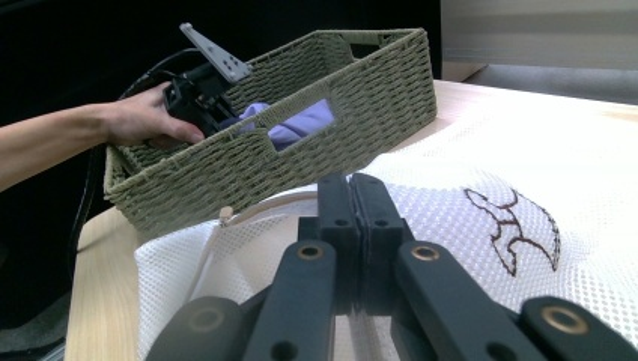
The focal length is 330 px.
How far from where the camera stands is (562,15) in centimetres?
117.8

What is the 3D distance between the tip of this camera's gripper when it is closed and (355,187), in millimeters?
11

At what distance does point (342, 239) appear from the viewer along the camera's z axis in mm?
80

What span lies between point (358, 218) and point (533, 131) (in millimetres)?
344

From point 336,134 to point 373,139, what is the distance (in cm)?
5.5

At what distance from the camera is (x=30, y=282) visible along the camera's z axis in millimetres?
1005

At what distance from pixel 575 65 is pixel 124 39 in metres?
1.54

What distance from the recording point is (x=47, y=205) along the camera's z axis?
95.4 cm

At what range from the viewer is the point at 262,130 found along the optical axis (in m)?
0.32

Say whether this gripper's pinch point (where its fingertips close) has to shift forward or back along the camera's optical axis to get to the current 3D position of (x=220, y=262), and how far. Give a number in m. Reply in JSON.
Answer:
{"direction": "forward", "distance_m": 0.035}

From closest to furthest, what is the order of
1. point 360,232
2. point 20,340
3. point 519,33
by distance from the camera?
point 360,232, point 20,340, point 519,33

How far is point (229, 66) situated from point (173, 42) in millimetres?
711

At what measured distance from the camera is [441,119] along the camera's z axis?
43.2 centimetres

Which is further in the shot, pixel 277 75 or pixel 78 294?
pixel 277 75

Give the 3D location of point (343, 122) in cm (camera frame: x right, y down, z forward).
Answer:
(2.8, -6.4, 36.7)

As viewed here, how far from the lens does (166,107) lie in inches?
14.61

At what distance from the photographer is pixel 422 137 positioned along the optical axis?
41.6 centimetres

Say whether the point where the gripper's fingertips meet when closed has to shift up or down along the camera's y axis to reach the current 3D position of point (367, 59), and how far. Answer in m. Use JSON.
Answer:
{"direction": "up", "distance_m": 0.139}

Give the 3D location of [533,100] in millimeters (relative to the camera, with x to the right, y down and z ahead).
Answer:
(264, -98, 399)

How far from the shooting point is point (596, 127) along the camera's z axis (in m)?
0.32

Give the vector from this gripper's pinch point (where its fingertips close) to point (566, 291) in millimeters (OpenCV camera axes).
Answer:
(147, 63, 91)

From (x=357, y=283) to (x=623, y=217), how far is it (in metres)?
0.26

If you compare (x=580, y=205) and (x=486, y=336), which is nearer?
(x=486, y=336)

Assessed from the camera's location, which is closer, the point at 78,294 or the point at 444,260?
the point at 444,260

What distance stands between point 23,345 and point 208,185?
1.32m

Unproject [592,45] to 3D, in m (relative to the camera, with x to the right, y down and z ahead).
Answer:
(0.972, -0.477, 1.154)

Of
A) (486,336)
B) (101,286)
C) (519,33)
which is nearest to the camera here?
(486,336)
